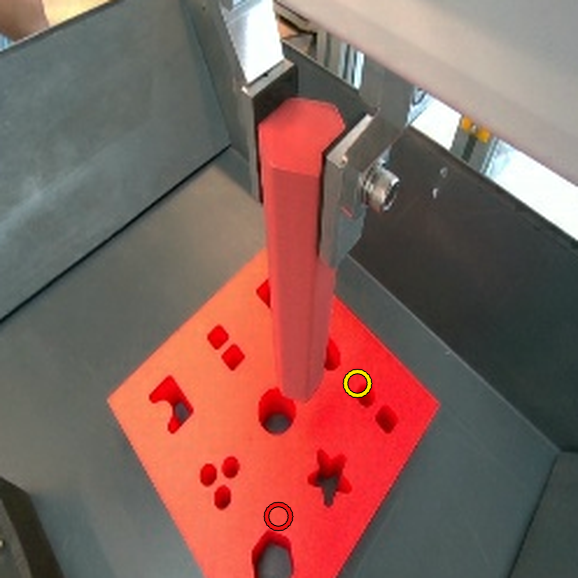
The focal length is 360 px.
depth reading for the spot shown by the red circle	0.30m.
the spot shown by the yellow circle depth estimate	0.36m.
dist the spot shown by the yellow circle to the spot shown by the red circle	0.12m.
